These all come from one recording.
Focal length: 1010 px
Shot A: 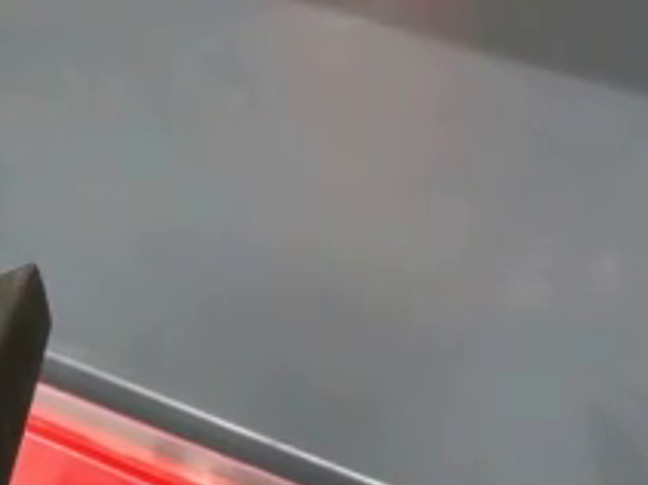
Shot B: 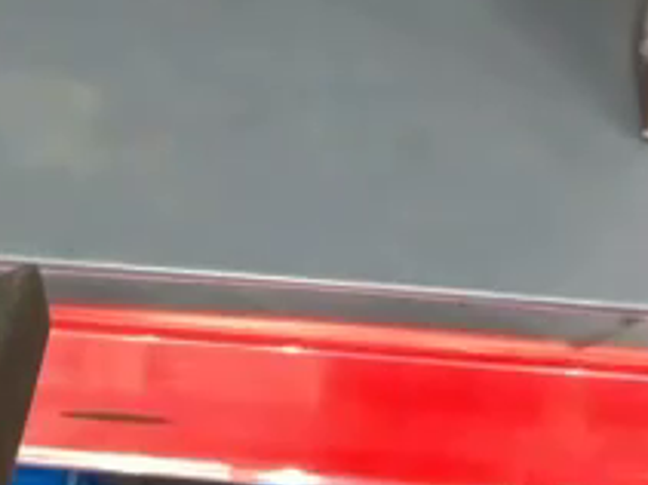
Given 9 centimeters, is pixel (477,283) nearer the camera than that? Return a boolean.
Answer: False
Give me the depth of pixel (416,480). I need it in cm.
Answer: About 22.1 centimeters.
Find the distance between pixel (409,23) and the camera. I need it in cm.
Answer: It's about 28.2 centimeters away.
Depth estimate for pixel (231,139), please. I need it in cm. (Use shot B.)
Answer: Depth: 25.0 centimeters.
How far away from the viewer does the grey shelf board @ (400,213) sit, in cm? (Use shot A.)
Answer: About 21.6 centimeters.
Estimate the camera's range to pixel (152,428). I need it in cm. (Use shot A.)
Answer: Pixel (152,428) sits about 18.2 centimeters away.
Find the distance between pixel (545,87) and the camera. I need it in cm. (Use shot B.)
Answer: Close to 26.2 centimeters.
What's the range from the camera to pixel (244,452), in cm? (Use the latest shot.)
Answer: Roughly 22.3 centimeters.
